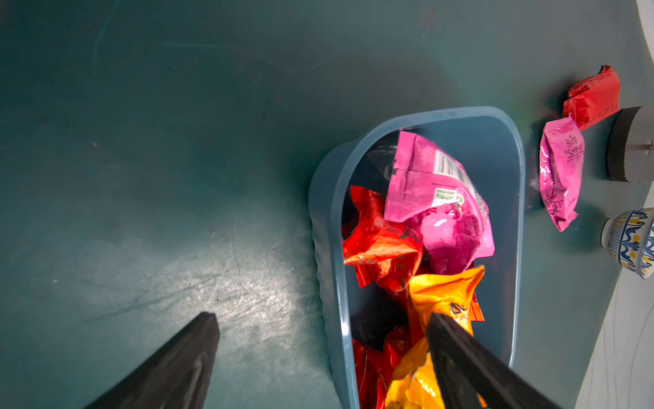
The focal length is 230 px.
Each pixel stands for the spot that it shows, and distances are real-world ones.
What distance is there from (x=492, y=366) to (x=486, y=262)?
156mm

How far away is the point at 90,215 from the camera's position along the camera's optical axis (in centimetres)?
12.2

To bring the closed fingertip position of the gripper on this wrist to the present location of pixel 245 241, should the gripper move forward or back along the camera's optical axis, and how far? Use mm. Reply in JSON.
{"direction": "forward", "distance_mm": 61}

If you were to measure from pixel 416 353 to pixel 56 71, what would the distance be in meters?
0.240

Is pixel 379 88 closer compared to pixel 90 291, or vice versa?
pixel 90 291

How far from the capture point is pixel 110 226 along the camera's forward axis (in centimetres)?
12.6

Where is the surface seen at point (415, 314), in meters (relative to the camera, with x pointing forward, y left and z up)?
(0.166, -0.066, -0.078)

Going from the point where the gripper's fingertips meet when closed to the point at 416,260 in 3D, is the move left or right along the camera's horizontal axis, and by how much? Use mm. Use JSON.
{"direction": "right", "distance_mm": 59}

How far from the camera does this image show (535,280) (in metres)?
0.330

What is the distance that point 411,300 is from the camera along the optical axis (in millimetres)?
161

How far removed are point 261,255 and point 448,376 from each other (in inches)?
4.78

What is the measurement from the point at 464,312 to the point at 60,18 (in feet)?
0.893

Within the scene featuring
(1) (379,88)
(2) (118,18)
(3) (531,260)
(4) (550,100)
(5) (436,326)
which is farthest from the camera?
(3) (531,260)

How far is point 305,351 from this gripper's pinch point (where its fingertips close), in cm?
11.4

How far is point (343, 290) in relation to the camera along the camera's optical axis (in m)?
0.114

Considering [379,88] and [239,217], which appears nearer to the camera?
[239,217]

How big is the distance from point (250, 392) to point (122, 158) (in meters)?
0.172

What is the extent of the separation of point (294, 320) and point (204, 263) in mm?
80

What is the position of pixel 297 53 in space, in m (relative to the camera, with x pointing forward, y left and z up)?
(0.154, 0.018, 0.092)

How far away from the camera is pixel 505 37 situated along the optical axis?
0.236 meters

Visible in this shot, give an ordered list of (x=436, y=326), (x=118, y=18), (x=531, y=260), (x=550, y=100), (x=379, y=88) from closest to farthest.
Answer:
(x=436, y=326), (x=118, y=18), (x=379, y=88), (x=550, y=100), (x=531, y=260)

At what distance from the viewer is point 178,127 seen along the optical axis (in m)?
0.133

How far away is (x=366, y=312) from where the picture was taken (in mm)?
202

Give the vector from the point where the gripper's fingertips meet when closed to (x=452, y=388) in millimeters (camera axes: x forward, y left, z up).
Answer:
(-13, -46, -14)

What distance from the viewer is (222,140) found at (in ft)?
0.468

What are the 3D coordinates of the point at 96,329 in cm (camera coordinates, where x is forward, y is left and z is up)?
(12.9, 12.9, -6.9)
